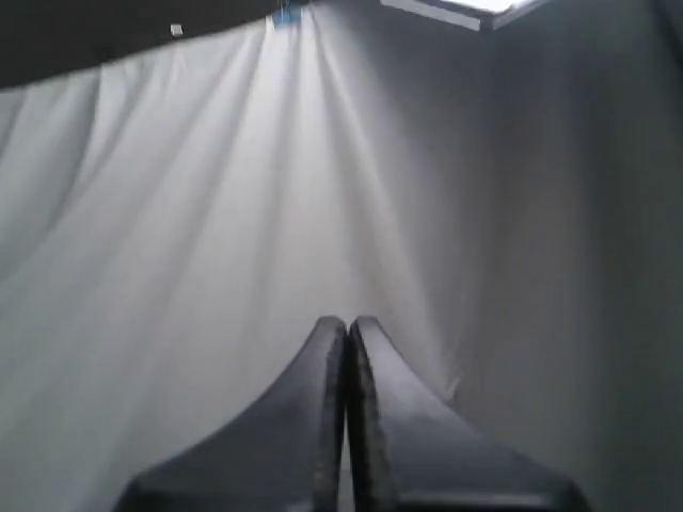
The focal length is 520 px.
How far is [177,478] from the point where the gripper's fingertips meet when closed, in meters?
0.068

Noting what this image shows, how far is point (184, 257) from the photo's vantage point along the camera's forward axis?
3.000ft

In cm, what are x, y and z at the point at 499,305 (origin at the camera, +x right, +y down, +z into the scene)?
(25.9, 11.5, 85.7)

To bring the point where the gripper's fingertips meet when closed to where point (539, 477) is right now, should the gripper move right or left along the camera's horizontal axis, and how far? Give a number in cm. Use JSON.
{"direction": "right", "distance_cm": 1.9}

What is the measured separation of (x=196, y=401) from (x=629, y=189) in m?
0.787

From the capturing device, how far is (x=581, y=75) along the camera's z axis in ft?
2.763

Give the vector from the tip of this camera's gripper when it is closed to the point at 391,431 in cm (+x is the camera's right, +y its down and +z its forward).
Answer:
(0.5, -0.8, -5.1)

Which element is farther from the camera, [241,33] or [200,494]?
[241,33]

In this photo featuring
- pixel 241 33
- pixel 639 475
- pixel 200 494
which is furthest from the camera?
pixel 241 33

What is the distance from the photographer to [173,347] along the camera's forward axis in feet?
2.965

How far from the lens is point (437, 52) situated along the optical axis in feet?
2.930

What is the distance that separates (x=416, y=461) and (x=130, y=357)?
37.17 inches

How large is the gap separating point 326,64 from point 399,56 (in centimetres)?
12.6

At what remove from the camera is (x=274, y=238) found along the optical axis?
2.953ft

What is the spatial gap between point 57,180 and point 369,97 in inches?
22.71

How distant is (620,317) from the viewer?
836 millimetres

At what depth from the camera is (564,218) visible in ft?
2.804

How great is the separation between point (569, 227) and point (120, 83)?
818 millimetres

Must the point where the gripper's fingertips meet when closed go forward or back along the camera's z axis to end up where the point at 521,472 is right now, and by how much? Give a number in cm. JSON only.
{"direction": "back", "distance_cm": 6.2}

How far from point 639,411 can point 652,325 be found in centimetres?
13.3

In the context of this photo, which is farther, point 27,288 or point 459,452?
point 27,288

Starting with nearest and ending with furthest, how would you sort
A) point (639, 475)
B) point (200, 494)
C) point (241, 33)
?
1. point (200, 494)
2. point (639, 475)
3. point (241, 33)

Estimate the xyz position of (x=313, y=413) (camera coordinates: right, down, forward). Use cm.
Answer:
(-0.4, 2.5, 7.4)

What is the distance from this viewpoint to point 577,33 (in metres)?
0.838

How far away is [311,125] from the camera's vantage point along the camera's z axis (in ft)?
2.985

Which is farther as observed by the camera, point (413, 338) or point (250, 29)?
point (250, 29)

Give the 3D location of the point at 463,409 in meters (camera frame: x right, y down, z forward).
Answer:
(0.198, 0.280, 0.851)
